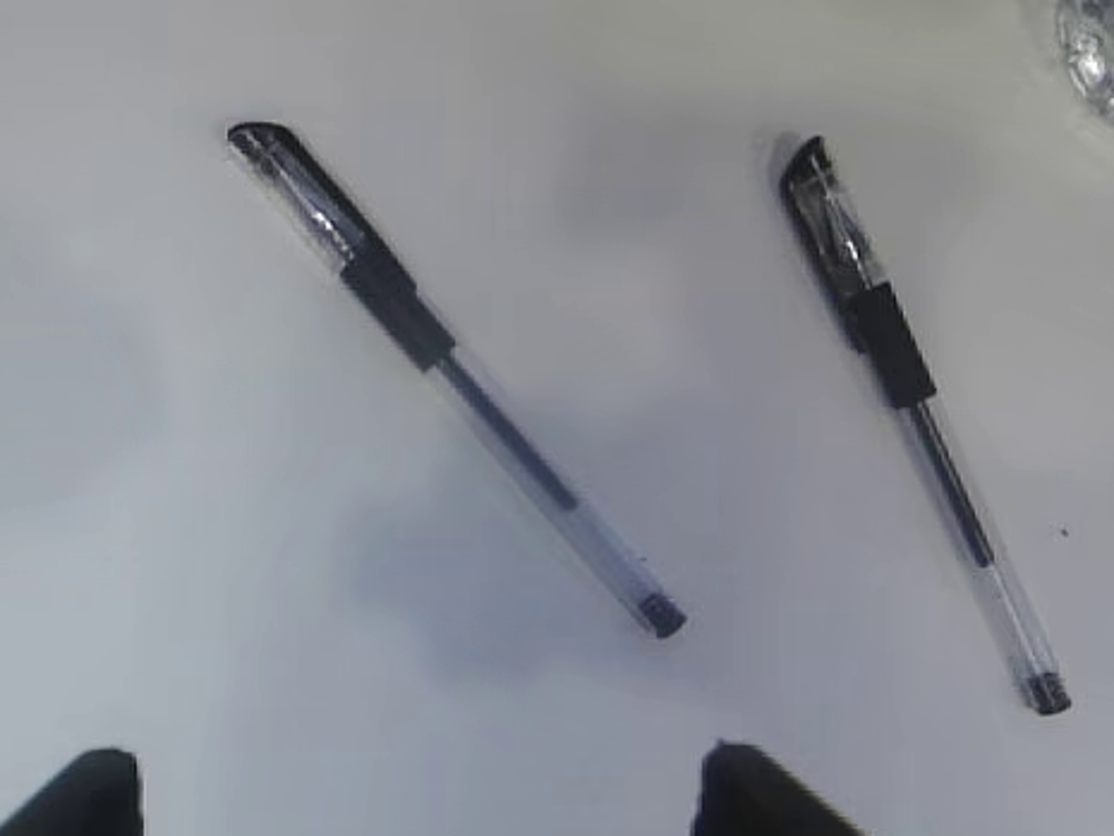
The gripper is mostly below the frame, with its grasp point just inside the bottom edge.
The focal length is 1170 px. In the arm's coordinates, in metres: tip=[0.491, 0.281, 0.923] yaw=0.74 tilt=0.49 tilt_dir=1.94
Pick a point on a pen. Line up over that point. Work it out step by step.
Pen: at (341, 235)
Spot straight below the gripper: (288, 715)
Gap right in the image ≈ 0.009 m
Gap up in the image ≈ 0.107 m
Image right, in the arm's axes = (cos(yaw), sin(yaw)) = (cos(0.74), sin(0.74)) = (0.738, 0.674)
Image up, in the arm's axes = (-sin(yaw), cos(yaw)) = (-0.674, 0.738)
Move = gap right * image right + gap up * image up = 0.009 * (0.738, 0.674) + 0.107 * (-0.674, 0.738) = (-0.065, 0.085) m
Goal = tip + move = (0.491, 0.281) + (-0.065, 0.085) = (0.426, 0.366) m
Length of the move = sqrt((-0.065)^2 + 0.085^2) = 0.107 m
Lined up before the move (within 0.02 m)? 0.107 >= 0.02, so no
